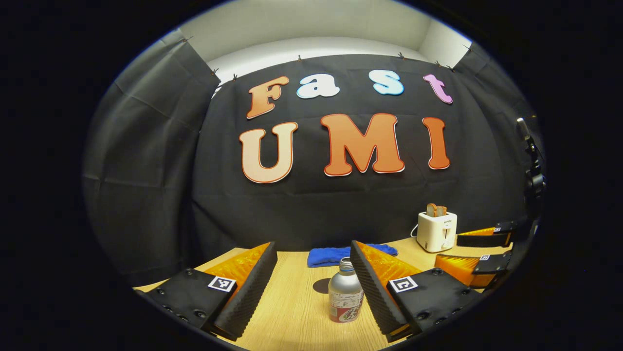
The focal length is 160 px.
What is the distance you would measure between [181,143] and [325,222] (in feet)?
2.742

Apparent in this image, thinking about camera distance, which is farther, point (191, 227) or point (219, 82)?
point (219, 82)

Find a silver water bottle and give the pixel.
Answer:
[345,297]

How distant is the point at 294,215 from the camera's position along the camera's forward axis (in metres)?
0.581

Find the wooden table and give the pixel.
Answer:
(292, 317)

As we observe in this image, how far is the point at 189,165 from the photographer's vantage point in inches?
24.38

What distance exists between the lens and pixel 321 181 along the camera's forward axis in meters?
0.579

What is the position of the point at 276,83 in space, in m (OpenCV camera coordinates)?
(-0.187, -0.575, 0.673)

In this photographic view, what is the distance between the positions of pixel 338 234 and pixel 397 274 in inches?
21.25

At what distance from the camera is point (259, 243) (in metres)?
0.587

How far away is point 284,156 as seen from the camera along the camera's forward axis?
0.592 m

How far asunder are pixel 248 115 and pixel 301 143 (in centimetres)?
34.4

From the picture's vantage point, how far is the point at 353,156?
0.569 meters

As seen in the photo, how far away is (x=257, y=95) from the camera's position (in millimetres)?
680

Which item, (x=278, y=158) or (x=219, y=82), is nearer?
(x=278, y=158)

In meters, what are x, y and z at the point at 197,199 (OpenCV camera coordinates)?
(-0.565, 0.128, 0.607)

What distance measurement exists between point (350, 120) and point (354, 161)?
19.6 centimetres

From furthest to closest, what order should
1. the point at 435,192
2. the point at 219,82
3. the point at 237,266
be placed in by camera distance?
the point at 219,82 → the point at 435,192 → the point at 237,266

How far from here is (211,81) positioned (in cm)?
74.9
